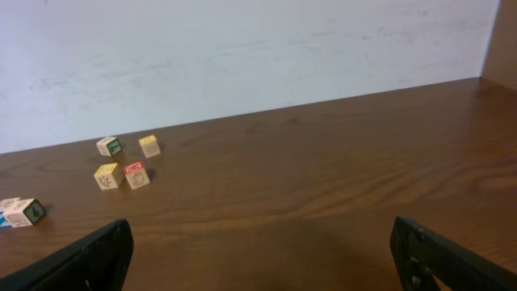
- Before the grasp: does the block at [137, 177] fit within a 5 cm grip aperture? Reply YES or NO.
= YES
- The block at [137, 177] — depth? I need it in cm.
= 41.5
